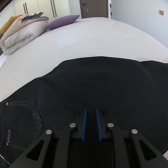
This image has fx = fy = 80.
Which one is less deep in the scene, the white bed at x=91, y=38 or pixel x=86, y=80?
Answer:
Pixel x=86, y=80 is the nearer one.
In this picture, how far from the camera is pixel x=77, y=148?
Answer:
Pixel x=77, y=148 sits about 8.5cm away.
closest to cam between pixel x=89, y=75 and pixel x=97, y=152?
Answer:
I'd say pixel x=97, y=152.
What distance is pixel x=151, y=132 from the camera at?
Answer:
6.9cm from the camera.
